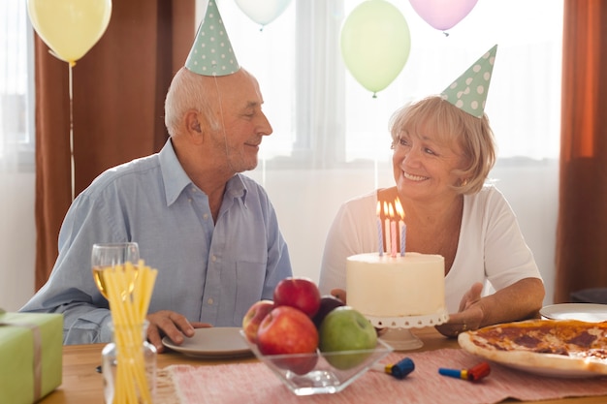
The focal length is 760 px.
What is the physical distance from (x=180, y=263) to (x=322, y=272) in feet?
1.33

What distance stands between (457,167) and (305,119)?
1.28m

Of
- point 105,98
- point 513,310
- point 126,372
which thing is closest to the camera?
point 126,372

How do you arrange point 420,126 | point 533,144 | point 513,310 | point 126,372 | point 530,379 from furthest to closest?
point 533,144 → point 420,126 → point 513,310 → point 530,379 → point 126,372

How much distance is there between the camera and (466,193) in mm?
2236

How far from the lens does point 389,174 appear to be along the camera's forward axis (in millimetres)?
3465

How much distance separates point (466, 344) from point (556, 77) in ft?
8.64

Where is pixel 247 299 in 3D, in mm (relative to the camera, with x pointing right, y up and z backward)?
(-154, -271, -2105)

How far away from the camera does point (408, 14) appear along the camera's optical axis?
11.3 feet

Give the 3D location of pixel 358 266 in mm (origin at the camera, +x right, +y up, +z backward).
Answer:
(101, -120, -1411)

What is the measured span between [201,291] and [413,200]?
68 cm

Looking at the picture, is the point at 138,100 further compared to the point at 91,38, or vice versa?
the point at 138,100

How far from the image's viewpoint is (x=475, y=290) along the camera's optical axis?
5.63ft

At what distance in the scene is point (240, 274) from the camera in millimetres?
2090

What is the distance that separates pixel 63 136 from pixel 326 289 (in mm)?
1486

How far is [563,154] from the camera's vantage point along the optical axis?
3641mm

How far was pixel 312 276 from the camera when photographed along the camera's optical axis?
11.3ft

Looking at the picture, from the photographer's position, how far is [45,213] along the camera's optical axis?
3.04 metres

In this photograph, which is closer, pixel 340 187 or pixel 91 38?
pixel 91 38

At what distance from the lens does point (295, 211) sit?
339 cm

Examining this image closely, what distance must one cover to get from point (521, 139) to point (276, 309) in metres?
2.78

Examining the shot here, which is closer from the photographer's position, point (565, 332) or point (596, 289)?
point (565, 332)

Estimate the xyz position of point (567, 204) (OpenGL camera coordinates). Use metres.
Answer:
(1.28, -0.01, -3.69)
